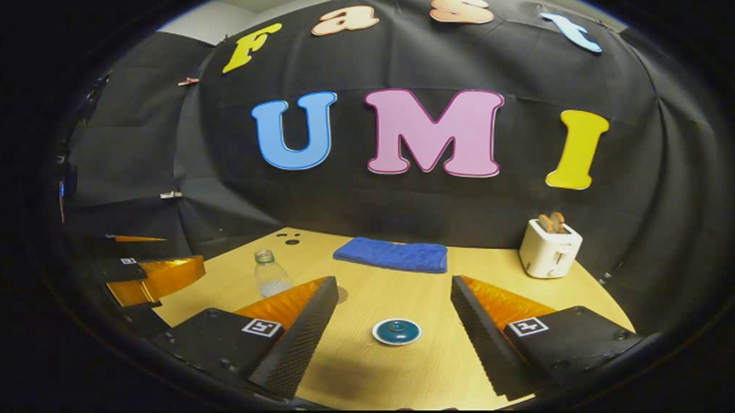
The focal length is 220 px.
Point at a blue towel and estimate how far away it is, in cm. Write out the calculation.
Pixel: (413, 256)
Endpoints: (338, 249), (446, 259)
Size in pixels = √((446 - 338)² + (259 - 249)²) = 108 px
Real size ≈ 34.0 cm
Depth = focal length · real size / size in pixels = 220 · 34.0 / 108 = 69.3 cm
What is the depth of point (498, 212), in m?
0.603
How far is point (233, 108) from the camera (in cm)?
52.9
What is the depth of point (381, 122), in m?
0.531
